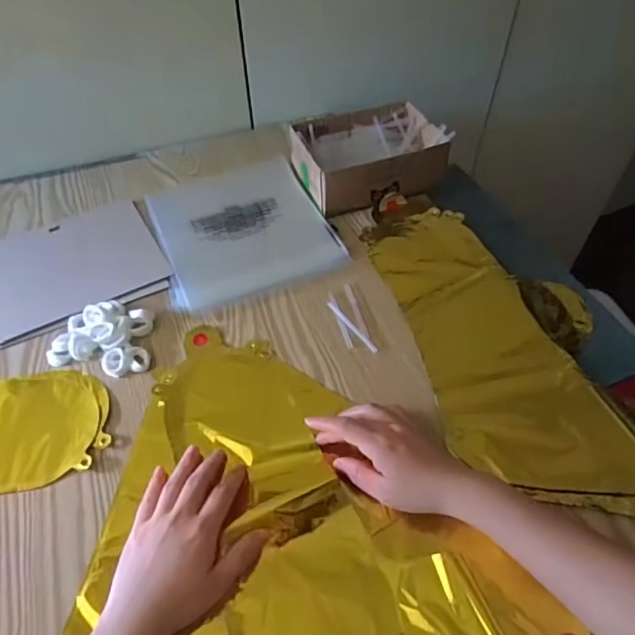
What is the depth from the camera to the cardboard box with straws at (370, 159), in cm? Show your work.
Edge pixels: (296, 172), (454, 132)
Actual size across the view ≈ 22.7 cm
Apparent size = √((454 - 296)² + (172 - 132)²) = 163 px
Focal length ≈ 500 px
Depth = focal length × actual size / apparent size = 500 × 22.7 / 163 = 69.6 cm
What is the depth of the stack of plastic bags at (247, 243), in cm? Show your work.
Edge pixels: (166, 255), (318, 209)
Actual size across the view ≈ 20.4 cm
Apparent size = √((318 - 166)² + (255 - 209)²) = 159 px
Depth = focal length × actual size / apparent size = 500 × 20.4 / 159 = 64.2 cm
